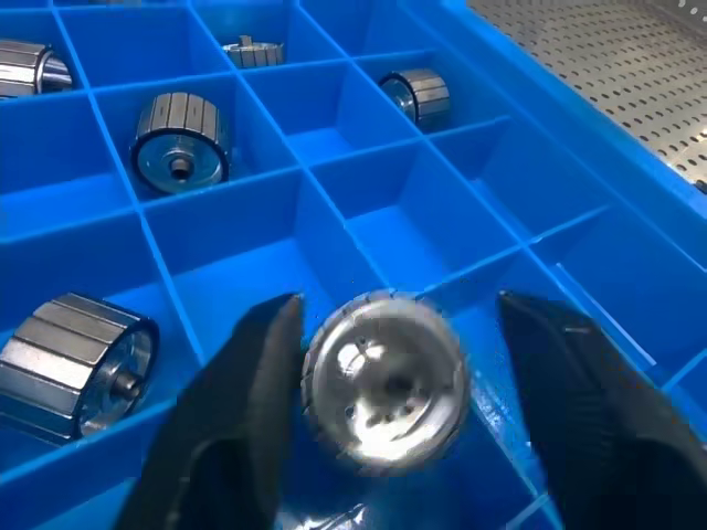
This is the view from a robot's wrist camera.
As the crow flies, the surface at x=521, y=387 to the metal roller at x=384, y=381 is 0.03 m.
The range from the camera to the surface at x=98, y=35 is 0.18 m.
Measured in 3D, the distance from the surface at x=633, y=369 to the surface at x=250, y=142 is 0.15 m.
